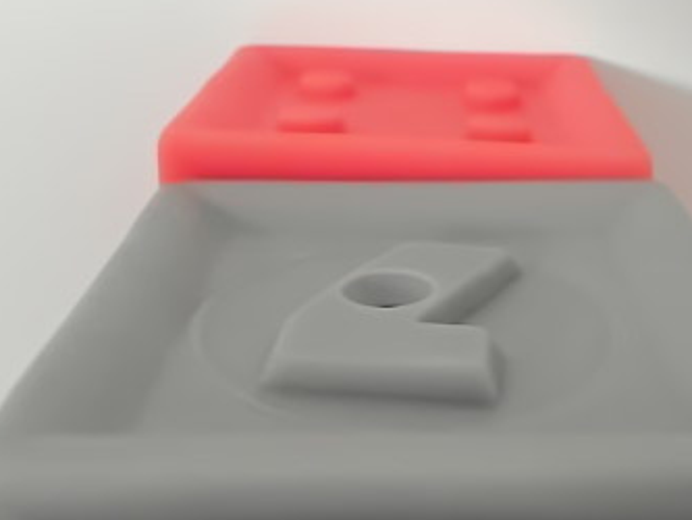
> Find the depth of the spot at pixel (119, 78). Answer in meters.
Approx. 0.164 m
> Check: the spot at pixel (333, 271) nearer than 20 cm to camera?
Yep
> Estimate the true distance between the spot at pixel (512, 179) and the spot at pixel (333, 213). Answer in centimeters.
Approx. 2.2 cm
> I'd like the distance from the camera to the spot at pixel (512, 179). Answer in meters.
Approx. 0.112 m
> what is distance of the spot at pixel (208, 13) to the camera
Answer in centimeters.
Approx. 15.9 cm
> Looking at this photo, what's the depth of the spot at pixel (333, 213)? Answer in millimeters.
Approx. 102 mm
